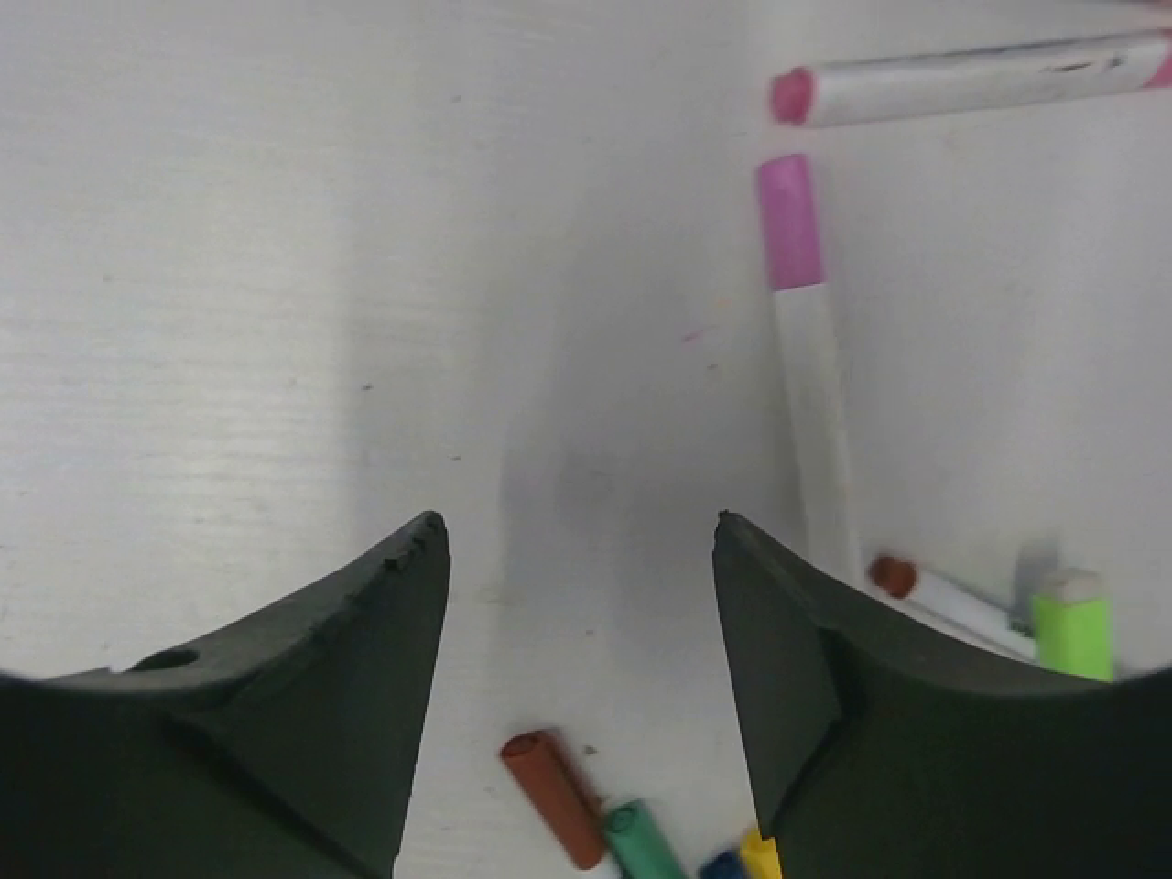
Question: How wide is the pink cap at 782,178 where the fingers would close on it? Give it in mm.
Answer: 12 mm

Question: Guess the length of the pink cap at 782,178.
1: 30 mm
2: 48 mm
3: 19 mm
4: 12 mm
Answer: 1

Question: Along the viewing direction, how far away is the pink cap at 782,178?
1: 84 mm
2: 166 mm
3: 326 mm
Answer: 2

